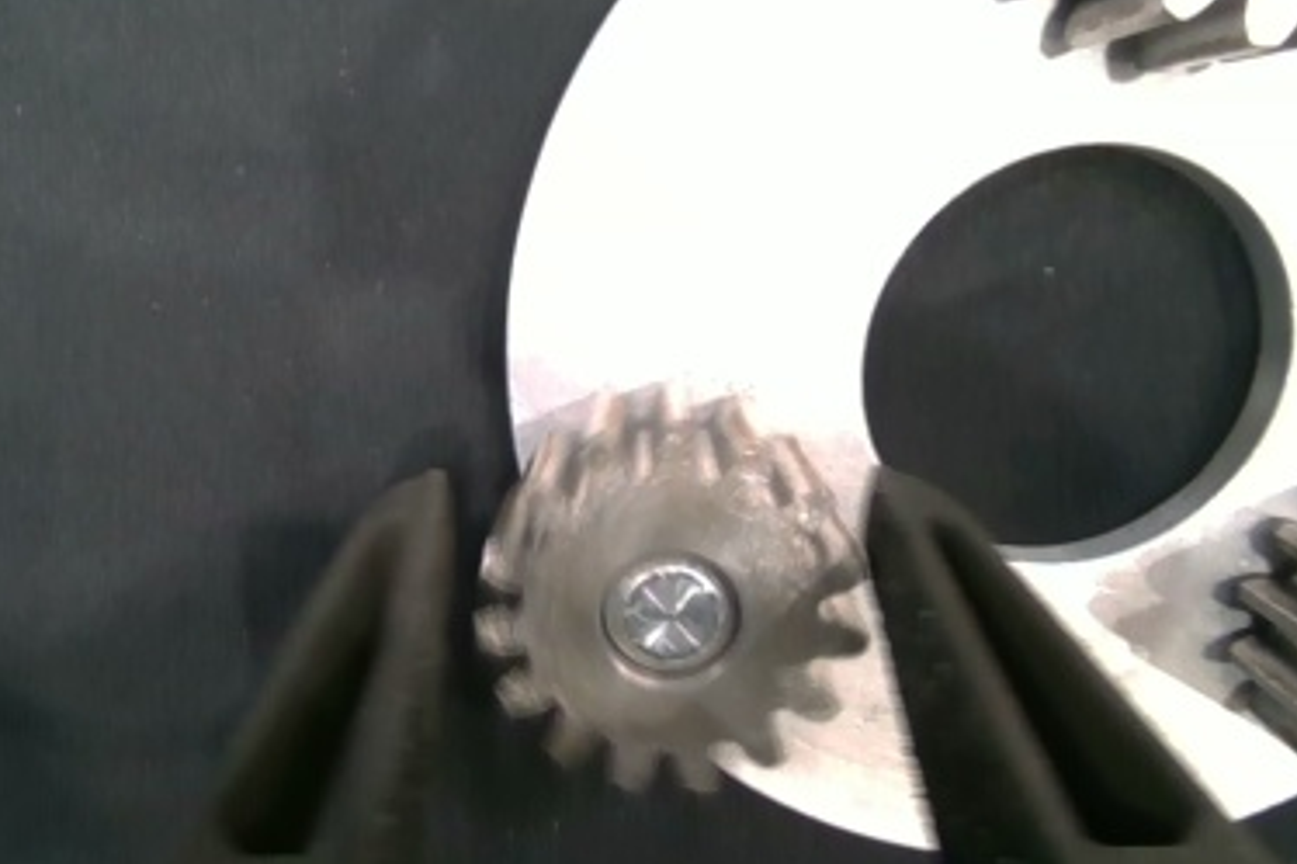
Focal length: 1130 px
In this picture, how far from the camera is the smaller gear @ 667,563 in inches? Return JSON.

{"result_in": 4.5}

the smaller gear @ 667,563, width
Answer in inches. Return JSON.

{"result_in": 1.5}

